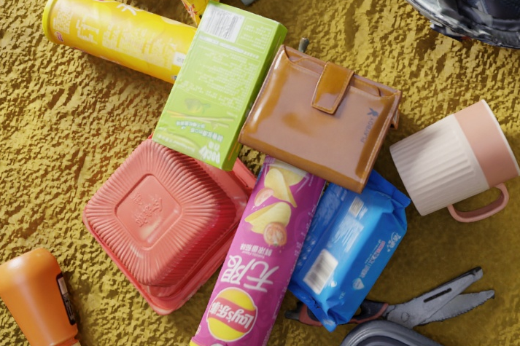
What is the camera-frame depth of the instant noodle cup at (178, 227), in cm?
71.7
